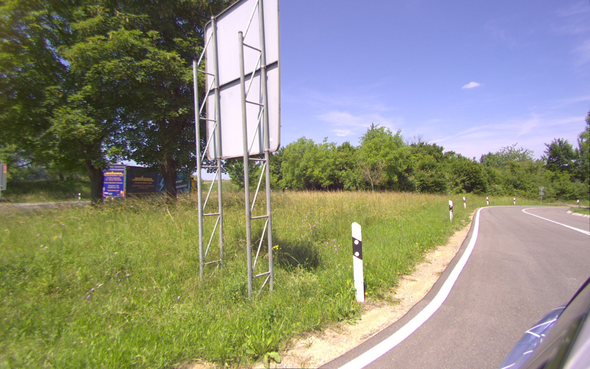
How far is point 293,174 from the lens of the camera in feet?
157

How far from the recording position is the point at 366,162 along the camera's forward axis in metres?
38.8

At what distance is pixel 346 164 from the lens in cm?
4482

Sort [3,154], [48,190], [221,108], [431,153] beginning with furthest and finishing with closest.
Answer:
[431,153]
[48,190]
[3,154]
[221,108]

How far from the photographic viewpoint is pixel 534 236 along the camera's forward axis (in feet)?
31.7

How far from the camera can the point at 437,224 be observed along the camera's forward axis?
448 inches

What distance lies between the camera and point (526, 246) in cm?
789

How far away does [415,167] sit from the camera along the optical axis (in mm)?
46846

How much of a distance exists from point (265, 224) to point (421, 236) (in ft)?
14.9

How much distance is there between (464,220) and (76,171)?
19726 millimetres

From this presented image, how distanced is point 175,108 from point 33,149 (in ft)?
23.1

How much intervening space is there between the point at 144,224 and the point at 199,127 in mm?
4261

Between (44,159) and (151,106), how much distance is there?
7118 millimetres

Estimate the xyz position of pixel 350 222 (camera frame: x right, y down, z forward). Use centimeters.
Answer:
(210, 140, 1077)

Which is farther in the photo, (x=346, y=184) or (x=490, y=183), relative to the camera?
(x=490, y=183)

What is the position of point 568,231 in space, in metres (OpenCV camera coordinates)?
(10.06, 1.75, 11.05)

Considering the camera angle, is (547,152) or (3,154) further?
(547,152)

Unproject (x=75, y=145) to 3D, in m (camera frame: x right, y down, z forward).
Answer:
(-10.02, -1.59, 14.20)

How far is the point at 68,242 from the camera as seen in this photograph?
6040 millimetres

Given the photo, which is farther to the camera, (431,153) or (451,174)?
(431,153)

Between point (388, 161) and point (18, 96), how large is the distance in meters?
33.3

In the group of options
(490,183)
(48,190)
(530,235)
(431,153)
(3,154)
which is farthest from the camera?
(431,153)

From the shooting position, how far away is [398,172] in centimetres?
3936
